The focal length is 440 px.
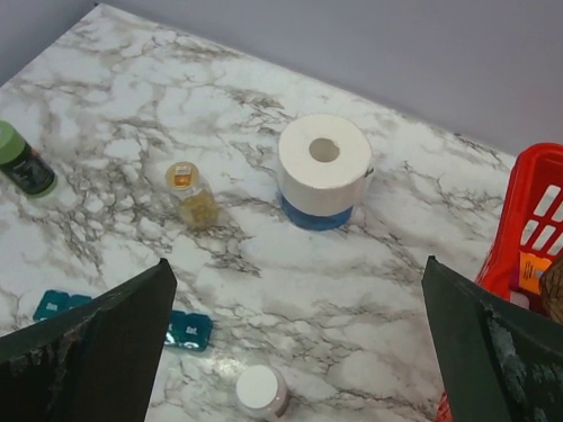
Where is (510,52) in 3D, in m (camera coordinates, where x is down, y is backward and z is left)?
(-0.190, -0.507, -0.273)

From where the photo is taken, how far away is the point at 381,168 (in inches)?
24.54

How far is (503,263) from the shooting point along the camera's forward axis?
0.287 m

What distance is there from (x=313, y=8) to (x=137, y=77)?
0.316 meters

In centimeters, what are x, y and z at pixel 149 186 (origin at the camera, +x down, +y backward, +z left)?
(-3.5, -63.6, 18.5)

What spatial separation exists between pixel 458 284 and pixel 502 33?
0.489 meters

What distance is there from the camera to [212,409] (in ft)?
1.583

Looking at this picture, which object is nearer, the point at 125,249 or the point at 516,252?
the point at 516,252

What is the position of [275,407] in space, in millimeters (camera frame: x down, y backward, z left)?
(185, -412, 6)

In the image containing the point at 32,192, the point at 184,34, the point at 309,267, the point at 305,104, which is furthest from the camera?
the point at 184,34

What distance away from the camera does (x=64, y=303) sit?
53.2 cm

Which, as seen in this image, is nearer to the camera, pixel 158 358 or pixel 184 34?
pixel 158 358

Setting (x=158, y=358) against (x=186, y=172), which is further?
(x=186, y=172)

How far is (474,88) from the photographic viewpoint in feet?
1.887

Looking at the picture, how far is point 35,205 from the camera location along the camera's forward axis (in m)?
0.634

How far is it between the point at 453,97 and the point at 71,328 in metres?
0.615

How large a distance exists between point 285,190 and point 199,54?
36.0 centimetres

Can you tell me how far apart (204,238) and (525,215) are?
39.8 centimetres

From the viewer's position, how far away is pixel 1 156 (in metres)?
0.559

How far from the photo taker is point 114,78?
2.460ft

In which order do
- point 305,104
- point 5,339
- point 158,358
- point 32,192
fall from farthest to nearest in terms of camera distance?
1. point 305,104
2. point 32,192
3. point 158,358
4. point 5,339

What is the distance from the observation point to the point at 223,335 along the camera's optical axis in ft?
1.711

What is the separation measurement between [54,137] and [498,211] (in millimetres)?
656
